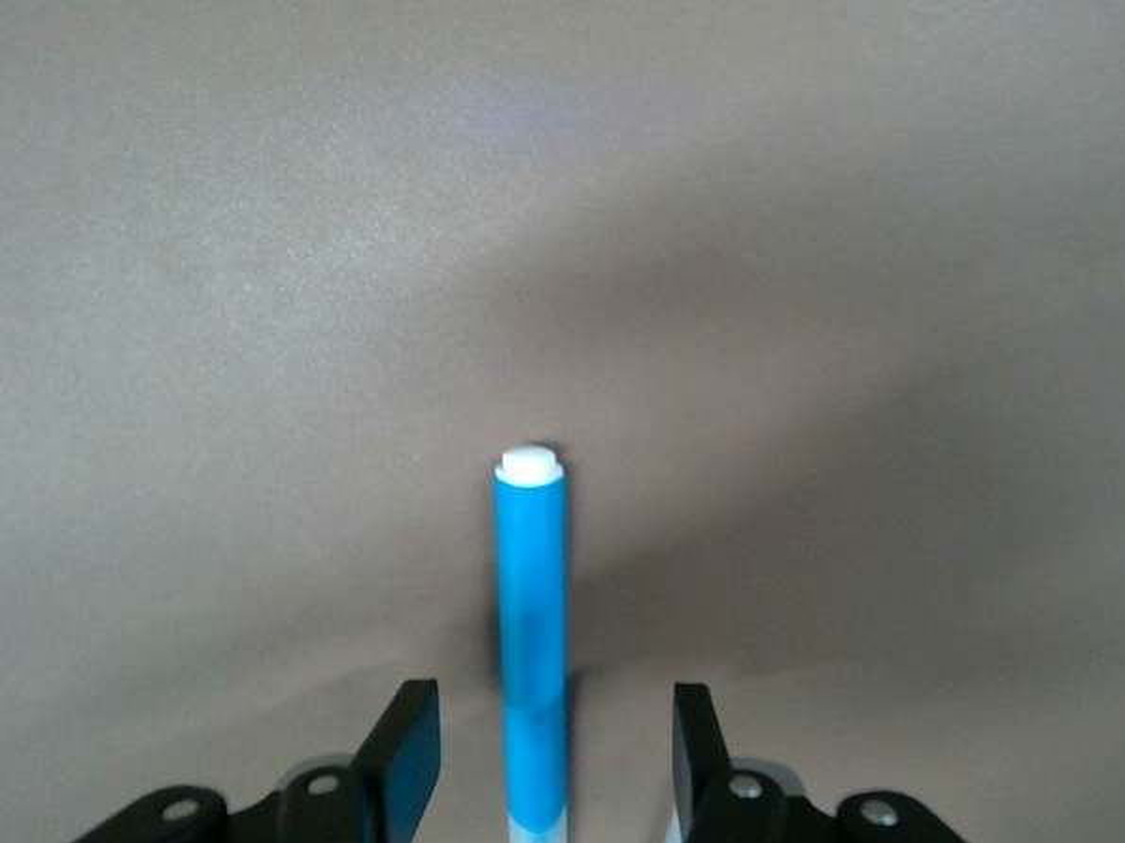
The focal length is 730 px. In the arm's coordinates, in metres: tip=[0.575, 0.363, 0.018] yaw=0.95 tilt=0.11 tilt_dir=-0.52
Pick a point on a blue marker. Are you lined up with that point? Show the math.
Blue marker: at (532, 626)
Going straight down, the gripper lands at: (564, 687)
Gap right in the picture ≈ -0.007 m
Gap up in the picture ≈ 0.018 m
Picture right, in the arm's axes = (cos(yaw), sin(yaw)) = (cos(0.95), sin(0.95)) = (0.582, 0.813)
Picture up, in the arm's axes = (-sin(yaw), cos(yaw)) = (-0.813, 0.582)
Move = gap right × picture right + gap up × picture up = -0.007 × (0.582, 0.813) + 0.018 × (-0.813, 0.582) = (-0.019, 0.005) m
Goal = tip + move = (0.575, 0.363) + (-0.019, 0.005) = (0.556, 0.368) m
Length of the move = √((-0.019)² + 0.005²) = 0.01965 m
Lined up (within 0.02 m)? 0.01965 < 0.02, so yes
